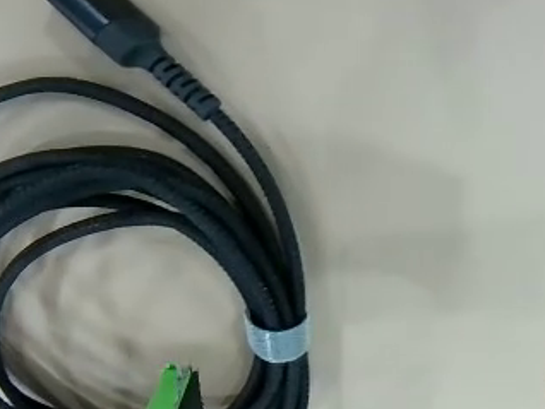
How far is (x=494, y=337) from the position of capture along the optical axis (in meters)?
0.191

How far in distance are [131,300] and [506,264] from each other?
0.118m

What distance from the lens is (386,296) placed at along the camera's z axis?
188mm

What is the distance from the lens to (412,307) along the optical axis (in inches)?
7.42

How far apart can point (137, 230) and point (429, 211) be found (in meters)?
0.087

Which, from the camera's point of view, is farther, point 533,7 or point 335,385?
point 335,385

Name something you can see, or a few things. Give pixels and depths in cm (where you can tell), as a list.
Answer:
- grey tie (281, 337)
- coil (17, 221): 16.6 cm

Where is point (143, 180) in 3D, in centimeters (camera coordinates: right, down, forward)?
(-3.4, -0.6, 16.3)

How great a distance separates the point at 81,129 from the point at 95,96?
0.013m

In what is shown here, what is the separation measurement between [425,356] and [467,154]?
0.069 metres

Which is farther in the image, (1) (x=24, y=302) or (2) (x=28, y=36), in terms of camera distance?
(1) (x=24, y=302)

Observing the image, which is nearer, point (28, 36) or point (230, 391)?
point (28, 36)

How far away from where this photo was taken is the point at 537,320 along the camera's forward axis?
0.616 feet

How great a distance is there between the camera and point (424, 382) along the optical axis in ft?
0.653

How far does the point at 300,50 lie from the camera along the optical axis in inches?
6.42

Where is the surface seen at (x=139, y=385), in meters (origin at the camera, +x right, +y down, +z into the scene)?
(-0.047, 0.062, 0.207)

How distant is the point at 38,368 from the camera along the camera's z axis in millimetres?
208

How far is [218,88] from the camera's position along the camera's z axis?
16.8 centimetres
